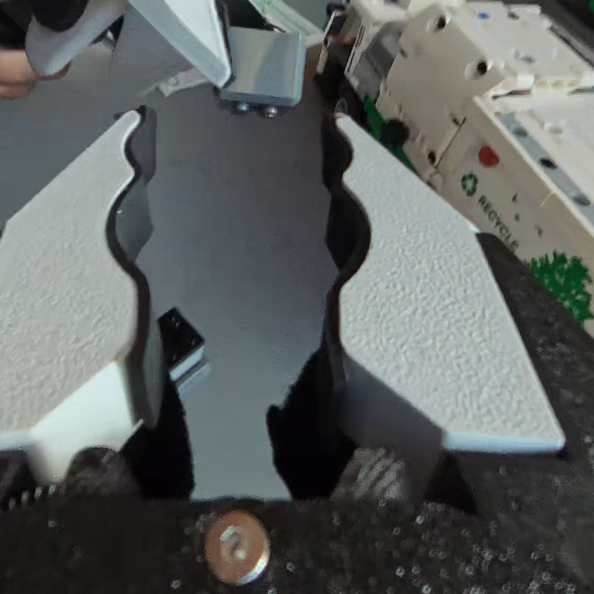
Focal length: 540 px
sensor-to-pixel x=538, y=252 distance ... 19.1 centimeters.
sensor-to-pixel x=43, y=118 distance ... 25.7 centimeters.
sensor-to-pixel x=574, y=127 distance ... 19.9 centimeters.
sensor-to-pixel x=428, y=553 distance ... 5.7 centimeters.
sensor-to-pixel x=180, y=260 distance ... 23.6 centimeters.
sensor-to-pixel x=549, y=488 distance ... 6.7 centimeters.
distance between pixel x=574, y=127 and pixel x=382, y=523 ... 18.9 centimeters.
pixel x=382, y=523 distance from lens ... 5.8 centimeters.
